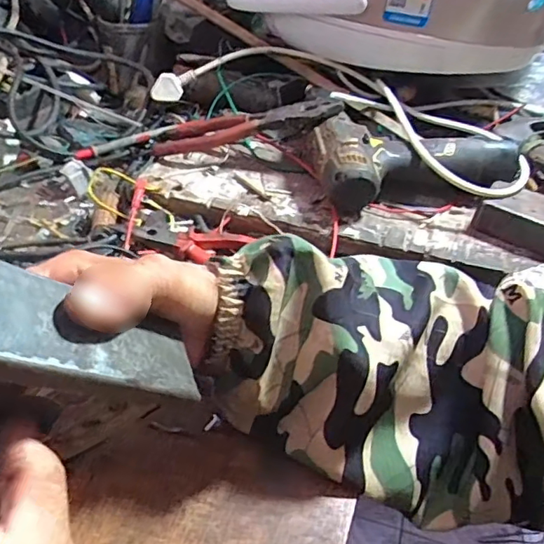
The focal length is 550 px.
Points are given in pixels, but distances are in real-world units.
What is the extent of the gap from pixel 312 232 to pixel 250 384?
0.724 ft

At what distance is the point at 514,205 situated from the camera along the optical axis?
19.76 inches

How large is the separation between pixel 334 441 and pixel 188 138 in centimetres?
37.0

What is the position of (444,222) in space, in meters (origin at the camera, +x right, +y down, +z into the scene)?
(0.165, -0.047, 0.528)

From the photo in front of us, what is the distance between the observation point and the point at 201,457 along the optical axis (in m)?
0.358

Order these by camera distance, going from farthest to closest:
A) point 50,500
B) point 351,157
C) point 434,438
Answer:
point 351,157
point 434,438
point 50,500

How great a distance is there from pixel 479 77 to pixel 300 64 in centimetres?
21.0

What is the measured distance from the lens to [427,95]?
658 millimetres

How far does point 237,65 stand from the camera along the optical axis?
0.649 meters

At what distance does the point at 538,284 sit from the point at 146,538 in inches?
11.78

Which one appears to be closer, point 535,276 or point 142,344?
point 142,344

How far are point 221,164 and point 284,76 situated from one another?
150 millimetres

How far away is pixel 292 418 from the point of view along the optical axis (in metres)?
0.351

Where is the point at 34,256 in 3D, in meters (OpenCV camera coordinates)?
(-0.203, -0.013, 0.470)

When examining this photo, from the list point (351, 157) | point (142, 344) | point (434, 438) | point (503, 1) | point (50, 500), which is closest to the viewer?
point (50, 500)

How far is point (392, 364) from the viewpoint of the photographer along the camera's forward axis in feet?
1.125

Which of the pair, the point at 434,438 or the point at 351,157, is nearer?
the point at 434,438

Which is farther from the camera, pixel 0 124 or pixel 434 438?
pixel 0 124

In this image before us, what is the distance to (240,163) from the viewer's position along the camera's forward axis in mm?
593

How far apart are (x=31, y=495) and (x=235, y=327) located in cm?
14.7

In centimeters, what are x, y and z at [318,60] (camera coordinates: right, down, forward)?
(5.6, -25.3, 65.7)

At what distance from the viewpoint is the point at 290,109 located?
0.559 m

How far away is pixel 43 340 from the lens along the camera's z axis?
213 millimetres
